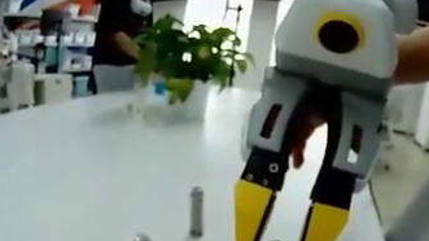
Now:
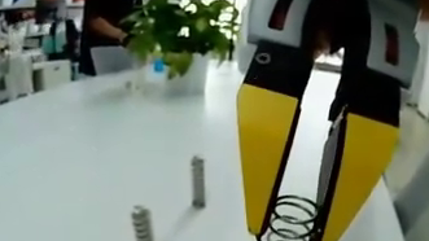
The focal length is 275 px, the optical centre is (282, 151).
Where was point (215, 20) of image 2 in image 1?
[217, 48]
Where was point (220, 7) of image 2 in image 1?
[223, 35]
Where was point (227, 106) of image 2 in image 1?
[226, 135]
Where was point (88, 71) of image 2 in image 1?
[92, 89]
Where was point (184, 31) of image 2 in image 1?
[187, 57]
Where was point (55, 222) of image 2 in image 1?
[55, 240]
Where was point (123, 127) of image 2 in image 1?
[124, 150]
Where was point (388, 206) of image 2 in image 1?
[379, 240]
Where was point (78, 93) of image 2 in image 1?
[81, 111]
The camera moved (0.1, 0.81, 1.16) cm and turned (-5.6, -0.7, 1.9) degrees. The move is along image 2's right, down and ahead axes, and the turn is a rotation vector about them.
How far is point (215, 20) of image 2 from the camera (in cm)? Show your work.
Same point in image 1: (217, 48)
Lens distortion: too large to triangulate
Depth by eye: about 73.0 cm
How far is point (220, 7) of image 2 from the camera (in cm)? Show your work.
Same point in image 1: (223, 35)
Lens distortion: too large to triangulate
Depth by eye: about 72.9 cm
